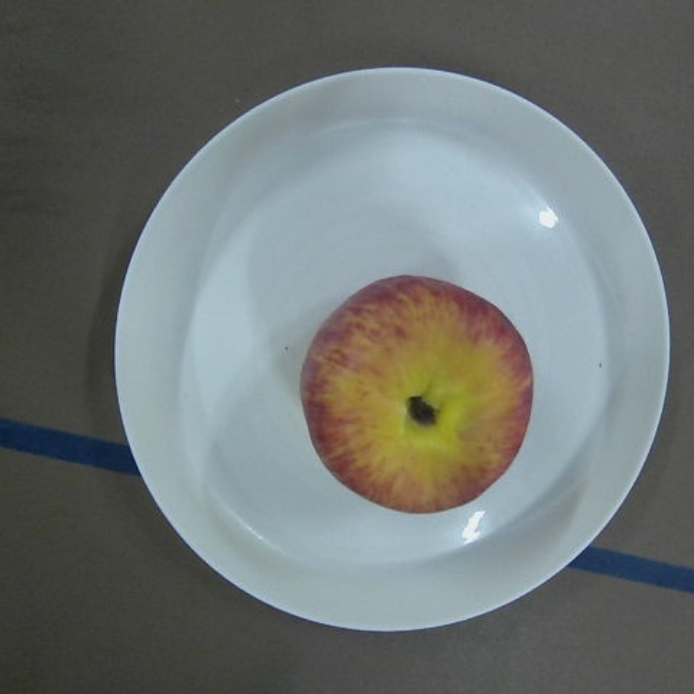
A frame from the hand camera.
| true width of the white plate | 19 cm |
